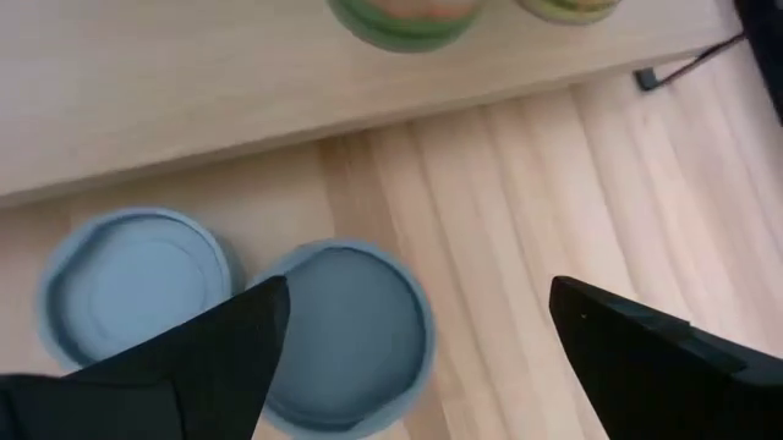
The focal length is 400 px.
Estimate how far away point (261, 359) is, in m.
0.087
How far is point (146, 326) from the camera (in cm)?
15.1
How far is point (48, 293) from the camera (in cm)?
13.6
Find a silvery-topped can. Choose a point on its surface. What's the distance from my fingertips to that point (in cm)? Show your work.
Where the fingertips would meet: pixel (426, 288), depth ~ 10.9 cm
Silvery-topped can: pixel (400, 25), depth ~ 14.1 cm
Ahead = object depth - fingertip depth = 14.1 - 10.9 = 3.2 cm
Right of the fingertips ~ -0.6 cm
Down from the fingertips ~ -8.8 cm
Straight-line distance = sqrt(ahead**2 + right**2 + down**2) = sqrt(3.2**2 + (-0.6)**2 + (-8.8)**2) = 9.4 cm
